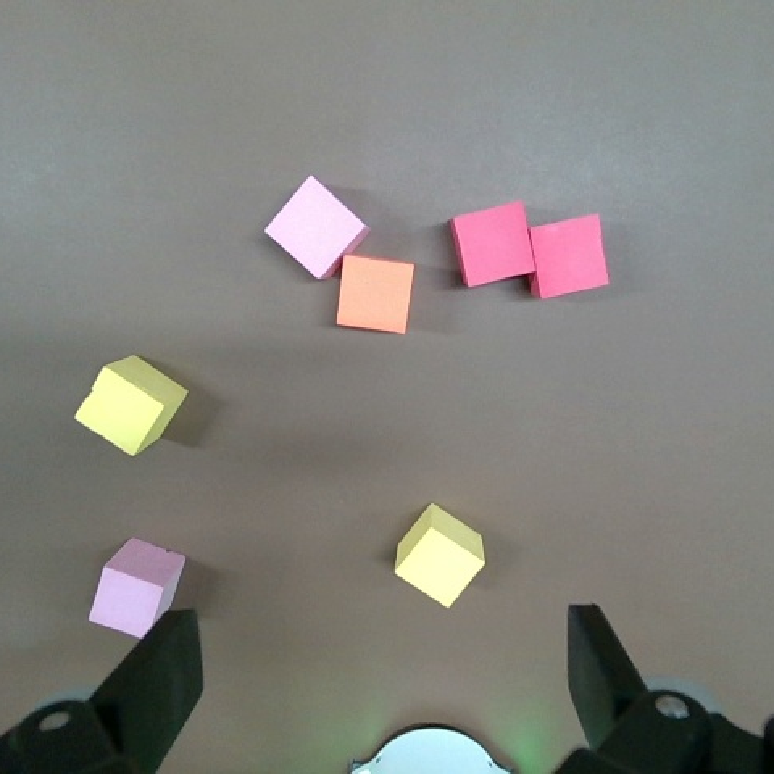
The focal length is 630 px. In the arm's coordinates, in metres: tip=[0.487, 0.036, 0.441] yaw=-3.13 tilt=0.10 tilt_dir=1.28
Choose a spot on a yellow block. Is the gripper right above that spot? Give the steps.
Yellow block: at (442, 549)
Going straight down, the gripper lands at: (424, 353)
Gap right in the picture: about 0.016 m
Gap up in the picture: about -0.176 m
Picture right, in the arm's axes = (cos(yaw), sin(yaw)) = (cos(-3.13), sin(-3.13)) = (-1.000, -0.012)
Picture up, in the arm's axes = (-sin(yaw), cos(yaw)) = (0.012, -1.000)
Move = gap right * picture right + gap up * picture up = 0.016 * (-1.000, -0.012) + (-0.176) * (0.012, -1.000) = (-0.018, 0.176) m
Target = tip + move = (0.487, 0.036) + (-0.018, 0.176) = (0.469, 0.212) m
Length of the move = sqrt((-0.018)^2 + 0.176^2) = 0.177 m
Lined up (within 0.02 m)? 0.177 >= 0.02, so no
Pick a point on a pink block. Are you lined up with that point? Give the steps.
Pink block: at (316, 229)
Going straight down, the gripper lands at: (424, 353)
Gap right in the picture: about -0.085 m
Gap up in the picture: about 0.114 m
Picture right, in the arm's axes = (cos(yaw), sin(yaw)) = (cos(-3.13), sin(-3.13)) = (-1.000, -0.012)
Picture up, in the arm's axes = (-sin(yaw), cos(yaw)) = (0.012, -1.000)
Move = gap right * picture right + gap up * picture up = -0.085 * (-1.000, -0.012) + 0.114 * (0.012, -1.000) = (0.086, -0.113) m
Target = tip + move = (0.487, 0.036) + (0.086, -0.113) = (0.573, -0.077) m
Length of the move = sqrt(0.086^2 + (-0.113)^2) = 0.142 m
Lined up (within 0.02 m)? 0.142 >= 0.02, so no
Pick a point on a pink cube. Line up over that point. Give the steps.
Pink cube: at (492, 237)
Going straight down, the gripper lands at: (424, 353)
Gap right in the picture: about 0.060 m
Gap up in the picture: about 0.105 m
Picture right, in the arm's axes = (cos(yaw), sin(yaw)) = (cos(-3.13), sin(-3.13)) = (-1.000, -0.012)
Picture up, in the arm's axes = (-sin(yaw), cos(yaw)) = (0.012, -1.000)
Move = gap right * picture right + gap up * picture up = 0.060 * (-1.000, -0.012) + 0.105 * (0.012, -1.000) = (-0.059, -0.106) m
Target = tip + move = (0.487, 0.036) + (-0.059, -0.106) = (0.428, -0.070) m
Length of the move = sqrt((-0.059)^2 + (-0.106)^2) = 0.121 m
Lined up before moving (within 0.02 m)? 0.121 >= 0.02, so no
